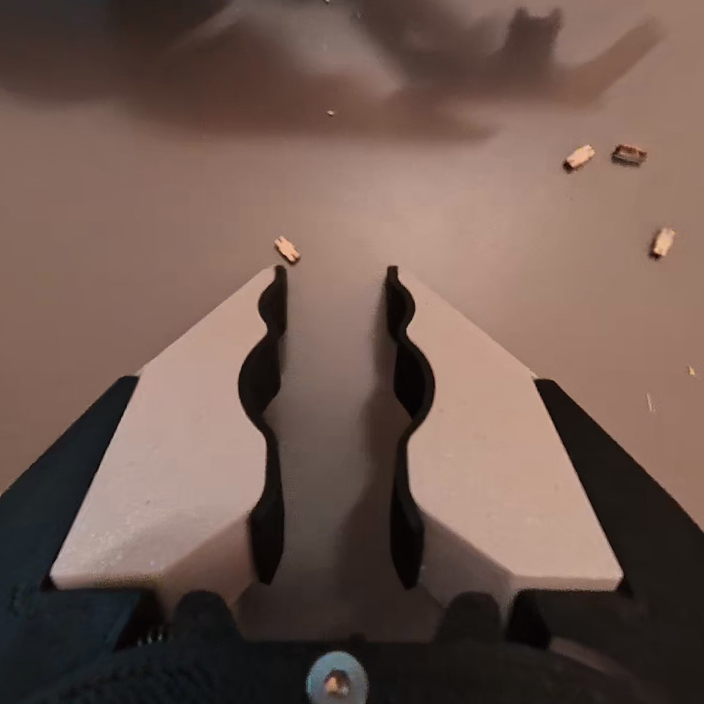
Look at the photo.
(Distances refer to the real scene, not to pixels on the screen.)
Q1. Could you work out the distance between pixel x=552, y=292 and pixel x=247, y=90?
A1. 11.5 centimeters

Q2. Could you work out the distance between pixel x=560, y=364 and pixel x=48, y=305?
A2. 15.5 centimeters

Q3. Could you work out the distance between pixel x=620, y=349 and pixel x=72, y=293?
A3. 16.5 centimeters

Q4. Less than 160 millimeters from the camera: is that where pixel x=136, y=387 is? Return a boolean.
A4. true

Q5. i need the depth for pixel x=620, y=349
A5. 15.5 centimeters

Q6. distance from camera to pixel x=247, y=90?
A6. 16.5 centimeters

